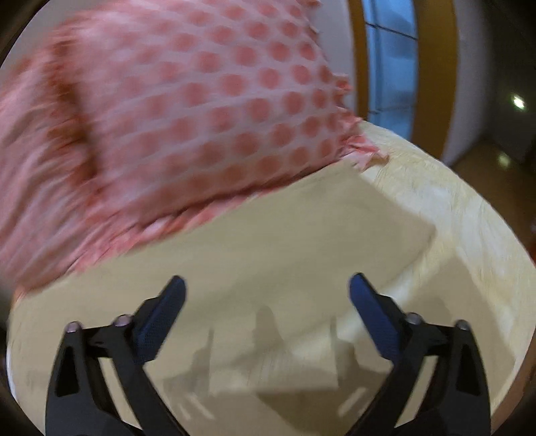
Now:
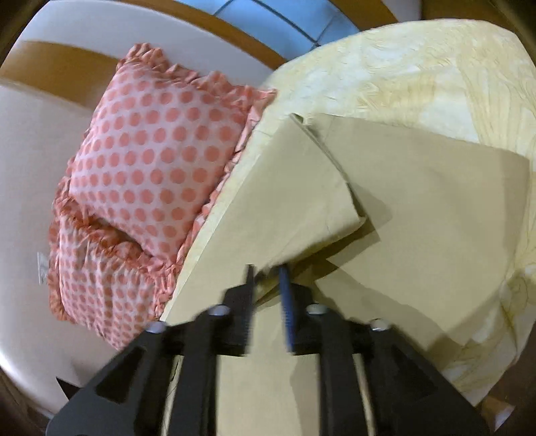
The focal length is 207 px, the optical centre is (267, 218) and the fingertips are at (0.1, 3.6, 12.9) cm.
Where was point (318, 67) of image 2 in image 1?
[442, 186]
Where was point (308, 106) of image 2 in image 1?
[440, 227]
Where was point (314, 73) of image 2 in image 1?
[438, 189]
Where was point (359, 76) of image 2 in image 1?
[477, 242]
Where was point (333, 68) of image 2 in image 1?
[457, 206]
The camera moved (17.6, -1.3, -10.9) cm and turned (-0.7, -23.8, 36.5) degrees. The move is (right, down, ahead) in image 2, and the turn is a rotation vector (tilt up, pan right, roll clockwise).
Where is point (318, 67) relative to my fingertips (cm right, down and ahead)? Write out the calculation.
Same point in image 1: (442, 186)
Lens distortion: too large to triangulate
Estimated depth ~ 22.0 cm
Right of the camera ~ 7.0 cm
Down from the camera ~ -20.5 cm
From the fingertips = (right, down, depth) - fingertips = (7.0, -20.5, 22.0) - (0.1, 3.6, 12.9) = (6.9, -24.1, 9.1) cm
Between the fingers? no
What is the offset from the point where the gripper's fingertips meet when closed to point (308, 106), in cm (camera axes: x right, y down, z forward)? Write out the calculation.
Same point in image 1: (440, 227)
Lens distortion: too large to triangulate
Estimated depth ~ 20.1 cm
Right of the camera ~ 4.5 cm
Down from the camera ~ -12.4 cm
From the fingertips = (right, down, depth) - fingertips = (4.5, -12.4, 20.1) - (0.1, 3.6, 12.9) = (4.4, -16.0, 7.2) cm
Between the fingers? no
